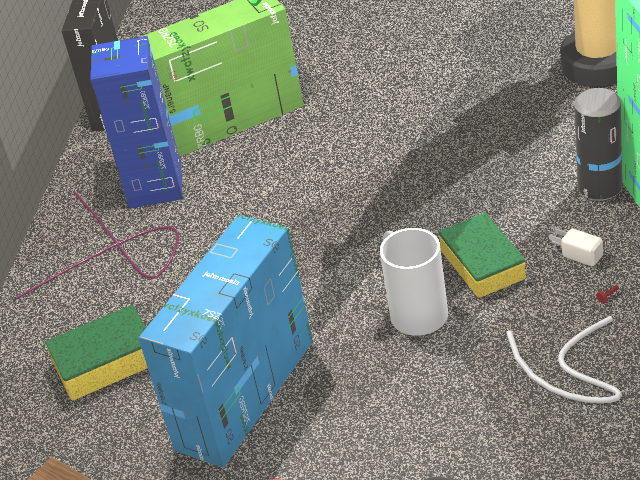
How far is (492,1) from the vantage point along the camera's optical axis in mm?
2176

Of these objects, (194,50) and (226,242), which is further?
(194,50)

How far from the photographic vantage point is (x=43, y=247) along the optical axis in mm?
1912

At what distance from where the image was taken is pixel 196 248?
6.130ft

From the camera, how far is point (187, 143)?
2004 millimetres

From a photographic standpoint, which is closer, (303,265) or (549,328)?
(549,328)

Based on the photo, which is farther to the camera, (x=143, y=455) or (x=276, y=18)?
(x=276, y=18)

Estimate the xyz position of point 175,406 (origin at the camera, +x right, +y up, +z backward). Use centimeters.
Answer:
(-14.8, -17.1, -156.5)

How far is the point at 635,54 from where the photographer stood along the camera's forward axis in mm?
1670

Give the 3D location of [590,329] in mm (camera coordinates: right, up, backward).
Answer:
(295, -97, -1663)

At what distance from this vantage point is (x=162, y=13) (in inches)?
89.76

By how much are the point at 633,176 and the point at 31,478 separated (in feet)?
2.53

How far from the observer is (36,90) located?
2.29 meters

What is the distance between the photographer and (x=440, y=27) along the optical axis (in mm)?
2147

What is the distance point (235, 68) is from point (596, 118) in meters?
0.49

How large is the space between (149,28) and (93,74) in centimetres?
45.3

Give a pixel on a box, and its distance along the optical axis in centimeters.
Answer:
(228, 339), 154.5 centimeters

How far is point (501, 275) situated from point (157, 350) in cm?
42.8
